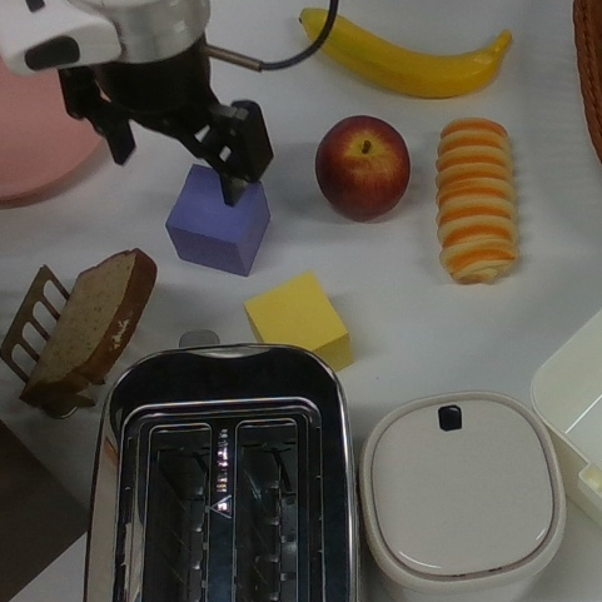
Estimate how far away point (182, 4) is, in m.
0.655
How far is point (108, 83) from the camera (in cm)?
71.2
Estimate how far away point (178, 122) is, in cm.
76.0
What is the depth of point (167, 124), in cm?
75.8
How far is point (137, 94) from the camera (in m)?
0.711
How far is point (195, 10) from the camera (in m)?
0.672
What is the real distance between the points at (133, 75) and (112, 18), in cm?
5.7
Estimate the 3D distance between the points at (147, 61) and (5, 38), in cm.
8.3
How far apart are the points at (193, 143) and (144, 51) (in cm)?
10.8
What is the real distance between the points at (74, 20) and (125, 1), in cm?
3.5
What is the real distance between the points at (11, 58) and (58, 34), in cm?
3.1
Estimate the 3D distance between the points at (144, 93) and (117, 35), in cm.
5.8
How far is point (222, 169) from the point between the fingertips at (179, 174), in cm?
6.9
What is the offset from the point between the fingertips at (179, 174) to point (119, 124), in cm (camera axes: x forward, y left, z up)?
-6.0, 2.7, 2.7
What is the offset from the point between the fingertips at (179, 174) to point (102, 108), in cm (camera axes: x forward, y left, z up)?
-3.8, 4.7, 4.3
